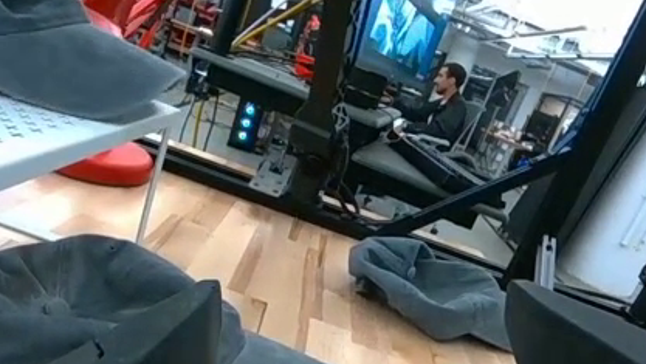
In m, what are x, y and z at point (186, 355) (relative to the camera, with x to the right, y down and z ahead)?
(-0.023, 0.030, 0.084)

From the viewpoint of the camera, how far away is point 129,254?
0.39 metres

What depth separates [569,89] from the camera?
398.8 centimetres

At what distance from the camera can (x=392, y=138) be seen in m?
1.24

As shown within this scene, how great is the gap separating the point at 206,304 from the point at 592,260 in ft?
13.17

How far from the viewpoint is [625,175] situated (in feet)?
11.40

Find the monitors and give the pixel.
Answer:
(417, 14)

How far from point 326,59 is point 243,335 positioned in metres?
0.44

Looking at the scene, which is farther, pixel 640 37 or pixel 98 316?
pixel 640 37

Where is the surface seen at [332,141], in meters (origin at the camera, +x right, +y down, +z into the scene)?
(0.014, -0.059, 0.757)

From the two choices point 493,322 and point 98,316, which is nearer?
point 98,316

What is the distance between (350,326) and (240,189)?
31.8 centimetres

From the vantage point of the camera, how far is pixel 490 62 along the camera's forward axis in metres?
4.16

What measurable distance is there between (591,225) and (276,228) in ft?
11.62

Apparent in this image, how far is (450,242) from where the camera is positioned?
2.737ft

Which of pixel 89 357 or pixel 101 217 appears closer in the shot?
pixel 89 357

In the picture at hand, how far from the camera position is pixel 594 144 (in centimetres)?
72.4

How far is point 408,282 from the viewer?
59.8 centimetres
